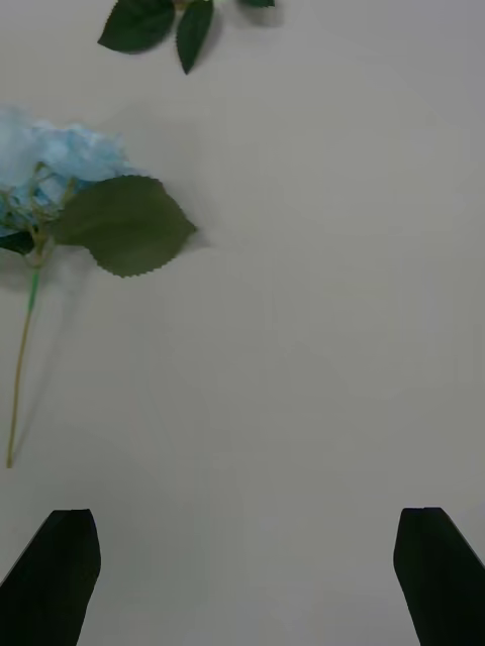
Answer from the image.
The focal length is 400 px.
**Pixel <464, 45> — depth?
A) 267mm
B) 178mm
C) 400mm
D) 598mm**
A)

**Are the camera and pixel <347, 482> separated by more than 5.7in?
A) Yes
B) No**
A)

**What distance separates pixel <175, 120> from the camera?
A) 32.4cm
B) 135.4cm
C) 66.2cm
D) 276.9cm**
A)

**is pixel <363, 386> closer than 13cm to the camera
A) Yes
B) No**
B)

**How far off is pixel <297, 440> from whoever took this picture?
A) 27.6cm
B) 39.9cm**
A)

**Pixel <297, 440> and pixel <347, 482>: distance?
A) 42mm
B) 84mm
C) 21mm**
A)

